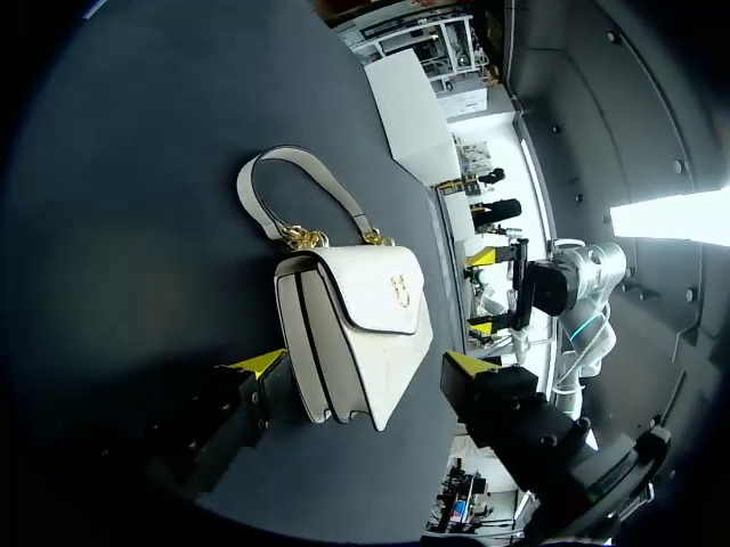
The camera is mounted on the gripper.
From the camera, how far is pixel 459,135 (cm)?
Roughly 483.7 cm from the viewpoint.
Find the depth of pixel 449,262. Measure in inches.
Its depth is about 49.4 in.
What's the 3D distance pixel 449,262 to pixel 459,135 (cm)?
roughly 516.8 cm
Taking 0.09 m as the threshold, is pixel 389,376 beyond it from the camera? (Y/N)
Y.
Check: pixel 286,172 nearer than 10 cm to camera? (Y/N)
N.
